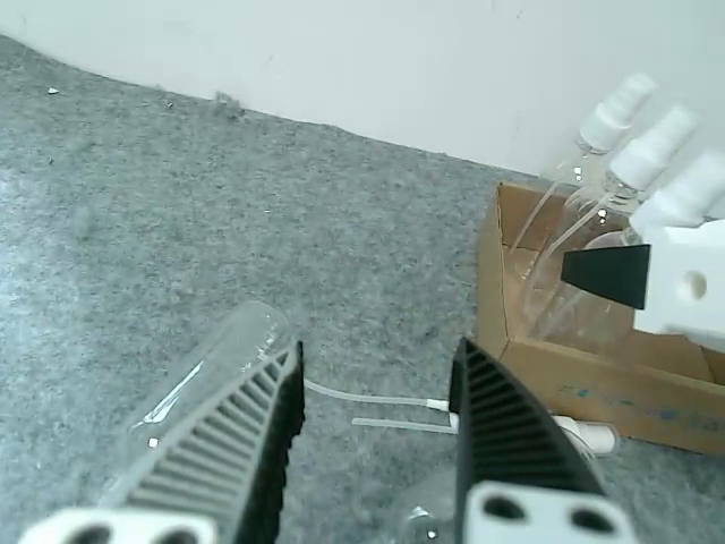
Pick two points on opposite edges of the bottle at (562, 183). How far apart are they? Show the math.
Physical span ≈ 14.9 cm
Edges: (511, 246), (649, 78)
Apparent span = √((649 − 511)² + (246 − 78)²) = 217 px
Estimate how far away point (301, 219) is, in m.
0.40
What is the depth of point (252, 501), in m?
0.08
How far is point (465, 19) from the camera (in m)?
0.42
